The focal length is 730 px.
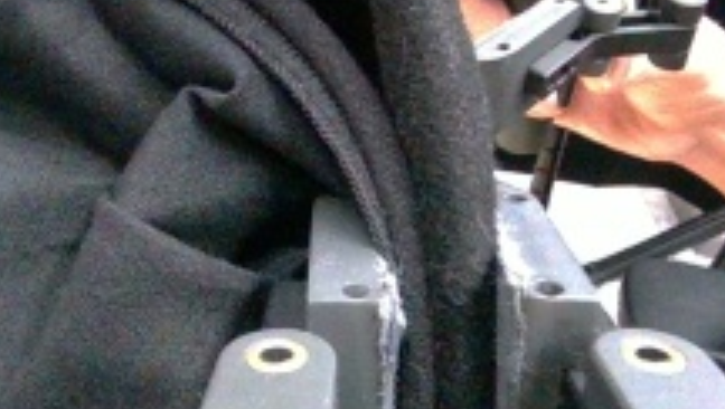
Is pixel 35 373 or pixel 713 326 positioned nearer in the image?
pixel 35 373

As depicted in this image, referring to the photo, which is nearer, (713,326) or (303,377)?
(303,377)

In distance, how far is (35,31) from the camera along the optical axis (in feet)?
0.389

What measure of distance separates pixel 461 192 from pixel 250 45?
36 millimetres

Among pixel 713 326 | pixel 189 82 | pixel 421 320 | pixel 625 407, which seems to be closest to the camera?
pixel 625 407

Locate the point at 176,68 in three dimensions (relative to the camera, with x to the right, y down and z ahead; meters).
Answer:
(-0.029, -0.021, 0.114)

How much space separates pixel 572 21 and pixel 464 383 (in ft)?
0.413

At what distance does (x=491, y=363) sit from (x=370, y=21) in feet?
0.153

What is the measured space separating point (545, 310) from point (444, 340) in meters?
0.016

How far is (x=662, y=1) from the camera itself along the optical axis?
193 millimetres

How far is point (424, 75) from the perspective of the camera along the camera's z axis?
0.300 feet

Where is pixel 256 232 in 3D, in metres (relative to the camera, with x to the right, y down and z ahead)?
(-0.017, 0.005, 0.117)

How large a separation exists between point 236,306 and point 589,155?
1451mm

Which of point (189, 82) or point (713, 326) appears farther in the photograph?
point (713, 326)

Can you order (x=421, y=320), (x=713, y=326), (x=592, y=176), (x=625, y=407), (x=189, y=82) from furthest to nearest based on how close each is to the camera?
(x=592, y=176)
(x=713, y=326)
(x=189, y=82)
(x=421, y=320)
(x=625, y=407)

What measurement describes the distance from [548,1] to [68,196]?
0.426 feet

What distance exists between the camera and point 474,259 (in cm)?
9.0

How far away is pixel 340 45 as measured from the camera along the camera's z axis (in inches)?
3.86

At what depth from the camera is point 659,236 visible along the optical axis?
4.693 feet

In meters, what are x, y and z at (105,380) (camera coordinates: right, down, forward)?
(-0.034, 0.023, 0.097)

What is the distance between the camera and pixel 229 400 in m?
0.068

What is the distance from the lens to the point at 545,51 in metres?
0.182

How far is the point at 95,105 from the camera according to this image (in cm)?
12.2
